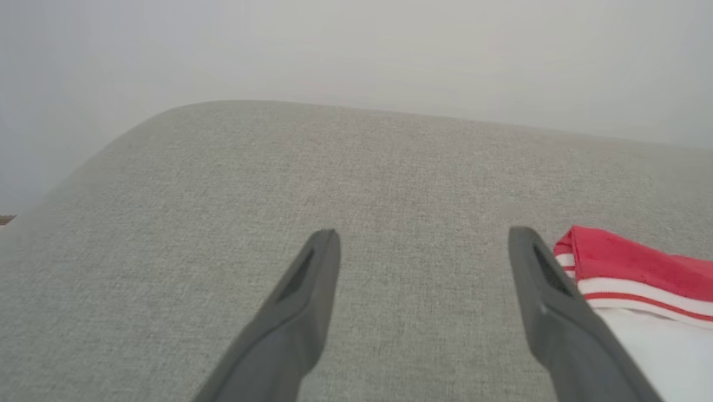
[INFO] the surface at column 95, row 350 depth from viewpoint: 23.4 centimeters
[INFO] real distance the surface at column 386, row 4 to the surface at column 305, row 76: 16.8 centimeters
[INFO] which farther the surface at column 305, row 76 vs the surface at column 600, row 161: the surface at column 305, row 76
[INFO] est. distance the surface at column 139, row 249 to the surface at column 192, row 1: 46.9 centimeters
